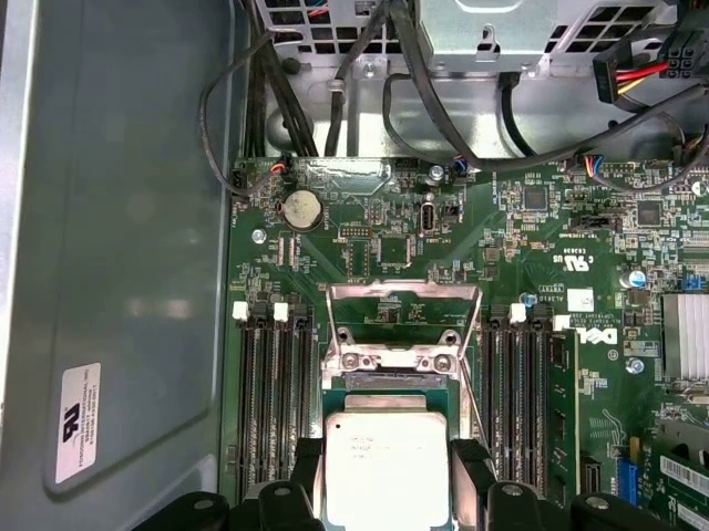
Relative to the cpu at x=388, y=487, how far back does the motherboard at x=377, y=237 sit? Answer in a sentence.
It's 0.087 m deeper.

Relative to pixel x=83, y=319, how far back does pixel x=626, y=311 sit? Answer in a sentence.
It's 0.097 m deeper.

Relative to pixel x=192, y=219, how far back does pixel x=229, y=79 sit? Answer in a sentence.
It's 0.038 m deeper.

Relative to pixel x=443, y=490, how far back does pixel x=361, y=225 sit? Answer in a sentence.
It's 0.090 m deeper.

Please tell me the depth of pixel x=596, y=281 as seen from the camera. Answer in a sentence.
It's roughly 0.225 m from the lens.

